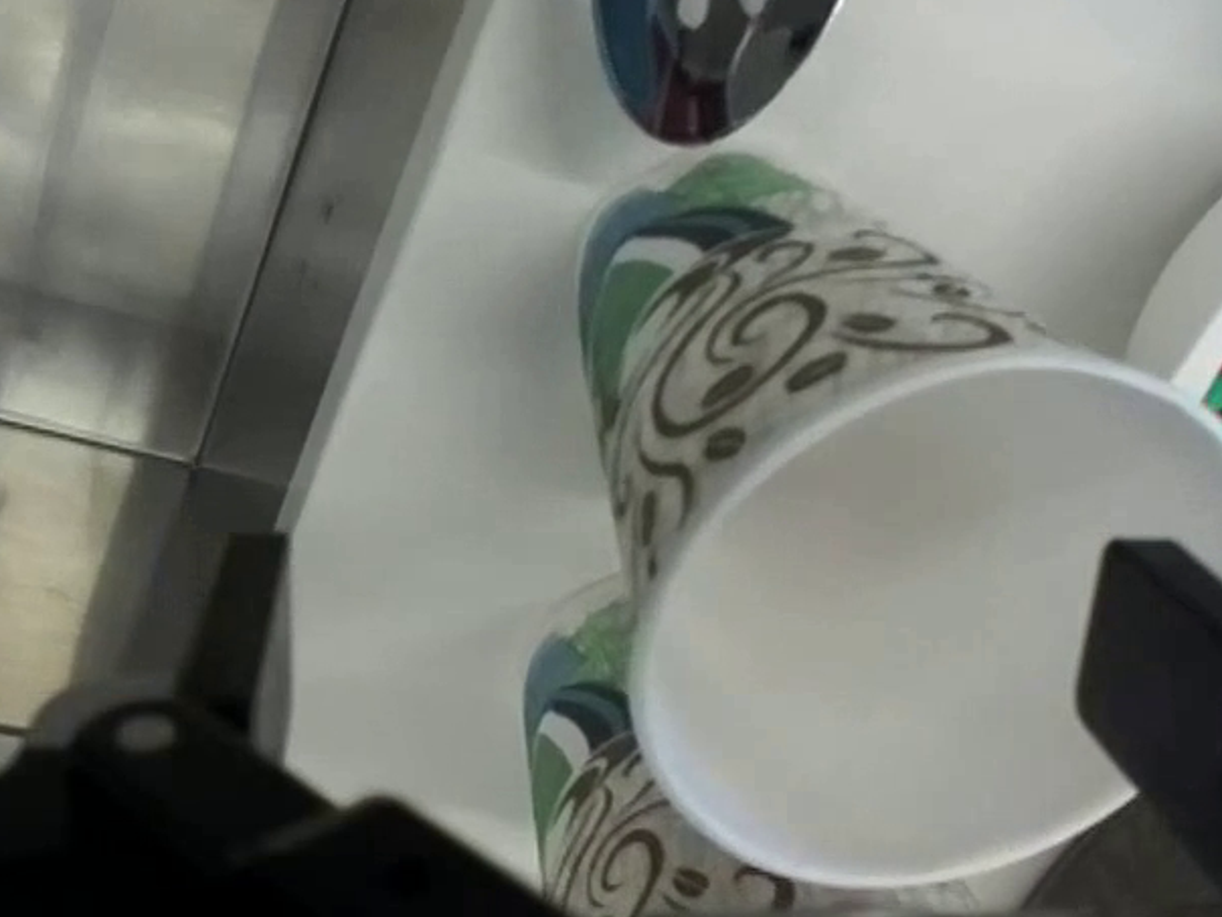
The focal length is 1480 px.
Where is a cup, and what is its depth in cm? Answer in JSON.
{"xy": [834, 620], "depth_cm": 23.3}
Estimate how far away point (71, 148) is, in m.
0.445
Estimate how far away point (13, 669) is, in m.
0.390
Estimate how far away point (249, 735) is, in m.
0.125
